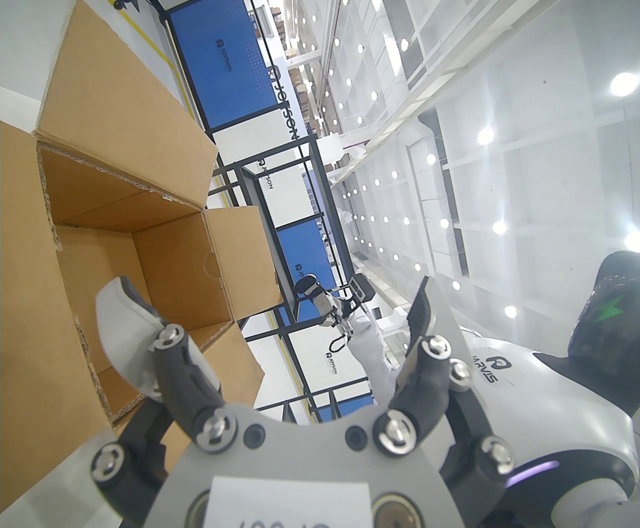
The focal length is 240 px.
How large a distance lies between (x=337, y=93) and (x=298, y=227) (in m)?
5.045

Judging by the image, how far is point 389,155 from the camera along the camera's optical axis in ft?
18.958

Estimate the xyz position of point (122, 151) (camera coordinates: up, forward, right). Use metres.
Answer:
(0.121, 0.238, -0.191)

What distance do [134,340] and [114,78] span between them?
0.270 meters

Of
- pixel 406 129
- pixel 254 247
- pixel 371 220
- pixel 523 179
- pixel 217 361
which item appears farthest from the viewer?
pixel 371 220

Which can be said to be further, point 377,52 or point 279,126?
point 377,52

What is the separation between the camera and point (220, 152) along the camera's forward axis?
286.4 cm

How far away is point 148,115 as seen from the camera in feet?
0.854

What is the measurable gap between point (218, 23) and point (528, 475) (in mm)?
3989

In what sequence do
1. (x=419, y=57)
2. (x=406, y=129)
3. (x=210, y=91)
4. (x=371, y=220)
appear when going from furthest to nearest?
(x=371, y=220), (x=406, y=129), (x=419, y=57), (x=210, y=91)

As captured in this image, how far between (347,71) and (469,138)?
3380mm

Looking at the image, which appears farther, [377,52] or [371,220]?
[371,220]

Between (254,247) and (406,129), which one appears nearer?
(254,247)

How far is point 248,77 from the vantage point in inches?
104.79

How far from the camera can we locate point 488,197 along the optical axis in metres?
3.859

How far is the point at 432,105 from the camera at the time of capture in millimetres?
4280

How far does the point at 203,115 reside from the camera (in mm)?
2758

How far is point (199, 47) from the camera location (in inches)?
101.53

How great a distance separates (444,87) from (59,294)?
5.336 m

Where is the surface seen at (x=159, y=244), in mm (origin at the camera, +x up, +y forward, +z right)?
(47, 459, -285)

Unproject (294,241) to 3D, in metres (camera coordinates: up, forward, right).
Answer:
(0.346, 3.094, -0.149)

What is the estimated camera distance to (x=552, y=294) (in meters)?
3.338

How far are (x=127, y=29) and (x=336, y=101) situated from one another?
5459 mm
